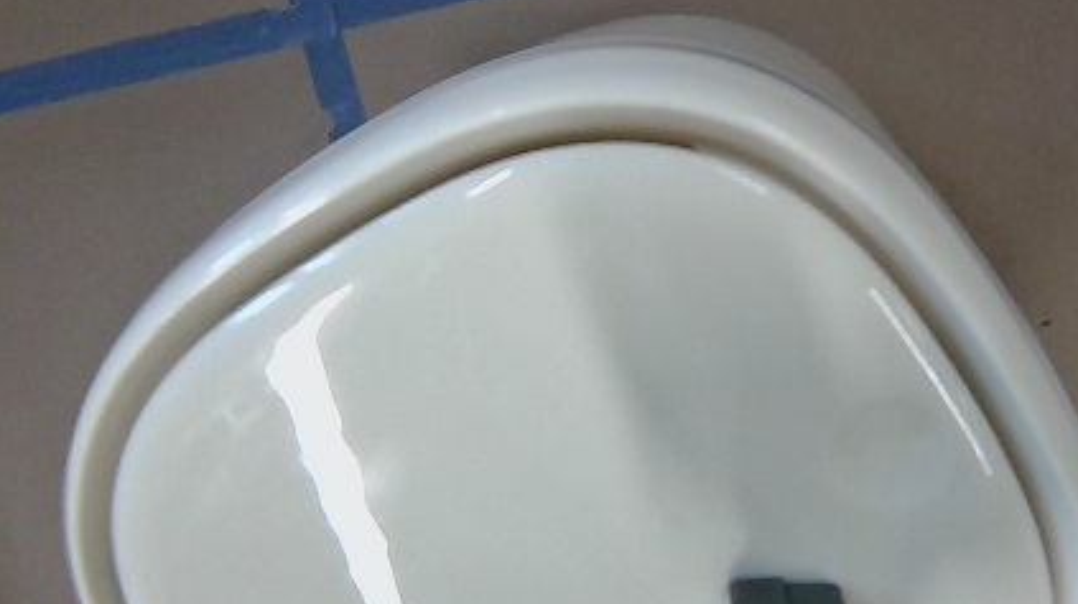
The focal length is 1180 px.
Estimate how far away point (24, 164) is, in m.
0.28
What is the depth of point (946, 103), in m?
0.27
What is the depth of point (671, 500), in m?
0.15
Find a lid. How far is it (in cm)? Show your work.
Pixel: (444, 500)
Endpoints: (113, 529), (989, 429)
Apparent size = √((989 - 113)² + (529 - 429)²) = 882 px
Real size ≈ 11.4 cm
Distance = focal length · real size / apparent size = 1180 · 11.4 / 882 = 15.3 cm
